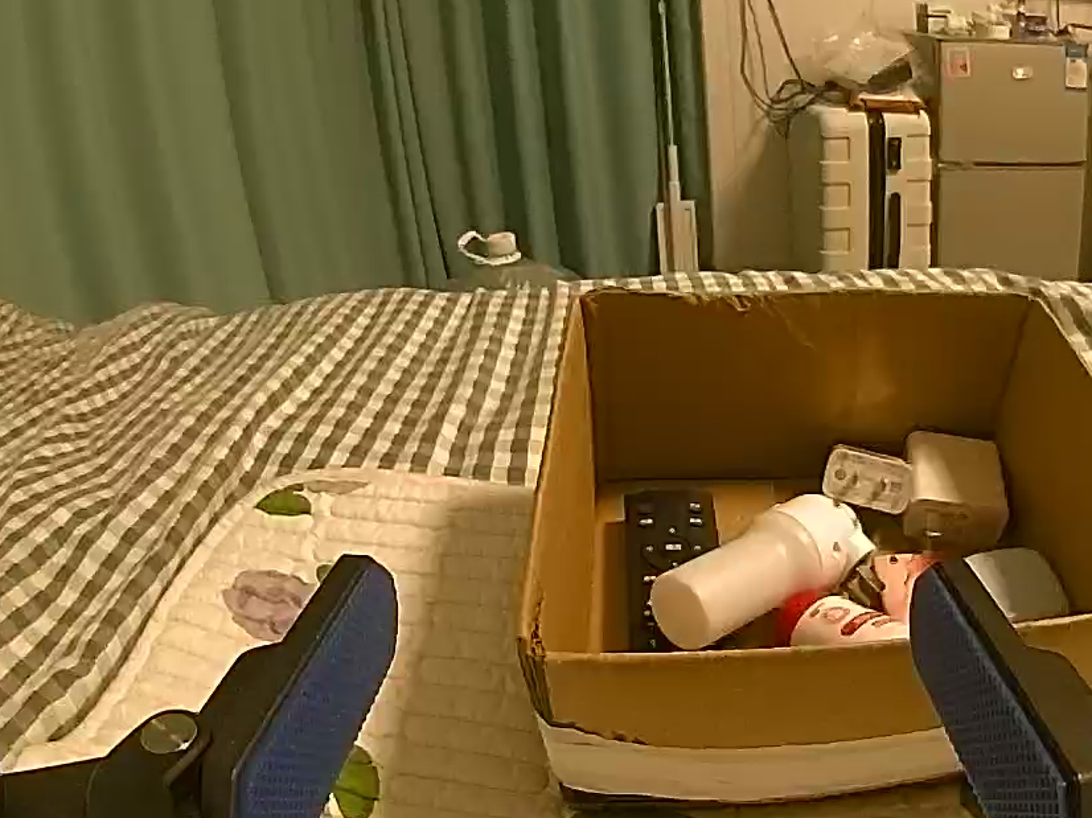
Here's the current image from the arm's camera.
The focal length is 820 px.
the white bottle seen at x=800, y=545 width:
1.3 inches
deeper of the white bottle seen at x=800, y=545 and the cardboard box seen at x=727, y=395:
the cardboard box
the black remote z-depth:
14.3 inches
